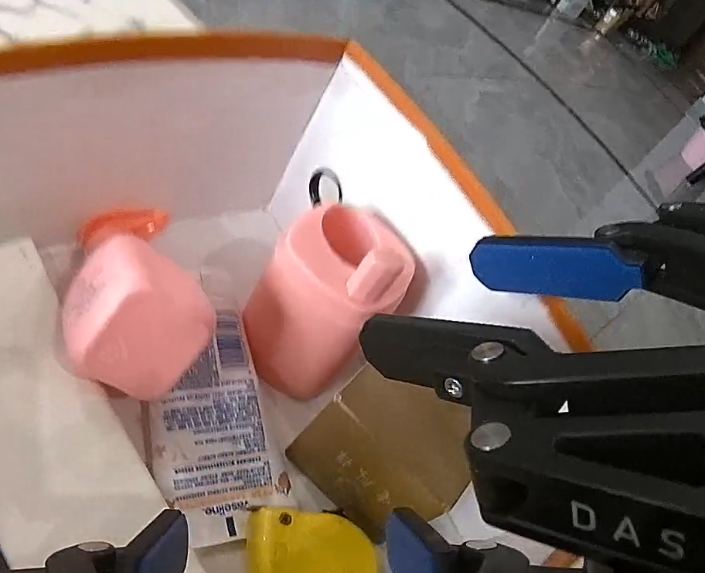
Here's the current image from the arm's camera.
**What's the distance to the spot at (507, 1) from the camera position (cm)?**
246.6

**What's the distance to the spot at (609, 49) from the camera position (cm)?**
297.4

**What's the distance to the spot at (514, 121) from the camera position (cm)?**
160.1

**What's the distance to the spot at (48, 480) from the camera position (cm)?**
18.9

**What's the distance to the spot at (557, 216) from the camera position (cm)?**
138.1

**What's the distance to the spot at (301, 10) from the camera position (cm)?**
146.1

